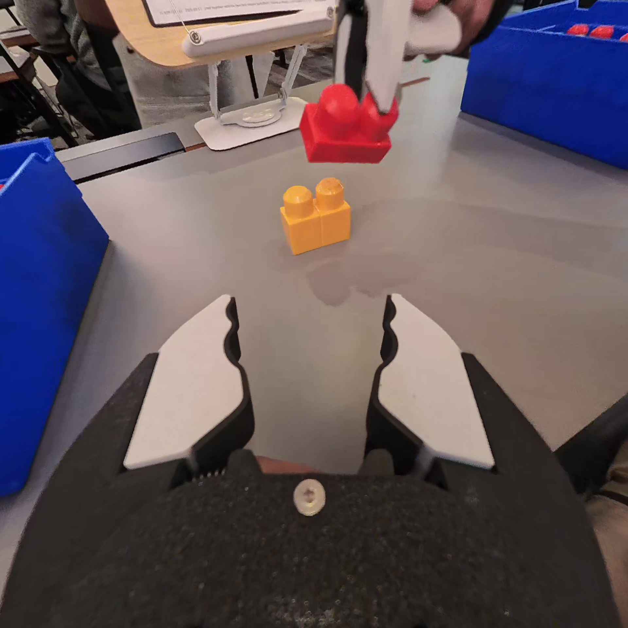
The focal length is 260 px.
what is distance of the grey table located at (442, 271) to the camera
=> roughly 0.24m
what is distance of the red block located at (346, 129) to the camera
=> roughly 0.17m
what is distance of the wooden board located at (152, 41) to the camera
=> roughly 0.32m
what is distance of the spot at (61, 98) to the camera
=> roughly 1.23m
what is distance of the spot at (316, 131) to the camera
=> roughly 0.18m
what is distance of the spot at (77, 123) to the camera
=> roughly 2.09m
